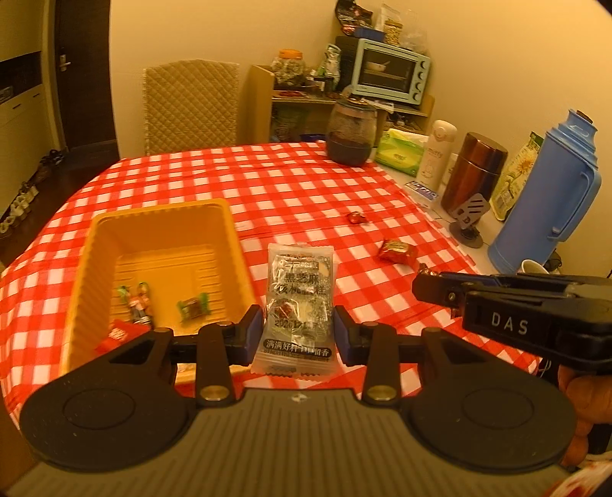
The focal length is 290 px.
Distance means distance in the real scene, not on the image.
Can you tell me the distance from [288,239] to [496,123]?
113.7 cm

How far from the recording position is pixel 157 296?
348 millimetres

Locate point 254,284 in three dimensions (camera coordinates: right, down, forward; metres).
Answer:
(-0.060, 0.060, 0.392)

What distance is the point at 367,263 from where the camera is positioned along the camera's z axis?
45.2 centimetres

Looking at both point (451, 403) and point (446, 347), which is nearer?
point (451, 403)

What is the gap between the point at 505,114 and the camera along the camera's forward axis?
89.5 cm

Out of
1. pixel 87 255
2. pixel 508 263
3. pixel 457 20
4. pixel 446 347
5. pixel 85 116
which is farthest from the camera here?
pixel 85 116

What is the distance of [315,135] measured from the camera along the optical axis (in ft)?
5.131

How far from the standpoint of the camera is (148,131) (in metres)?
1.085

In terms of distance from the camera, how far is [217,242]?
41.2cm

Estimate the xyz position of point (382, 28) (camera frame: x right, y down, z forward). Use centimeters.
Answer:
(44.2, -110.9, 113.2)

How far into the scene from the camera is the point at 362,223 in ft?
1.743

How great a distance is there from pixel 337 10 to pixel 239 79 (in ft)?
2.252

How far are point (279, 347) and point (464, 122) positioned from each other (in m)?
1.446

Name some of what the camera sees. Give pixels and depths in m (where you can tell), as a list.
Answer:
- clear sachet (300, 306)
- yellow bin (160, 244): 0.409 m
- red packet (116, 337): 0.245 m

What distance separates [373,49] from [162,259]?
51.76 inches

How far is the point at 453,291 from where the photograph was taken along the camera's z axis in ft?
0.515

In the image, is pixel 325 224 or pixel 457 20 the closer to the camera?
pixel 325 224
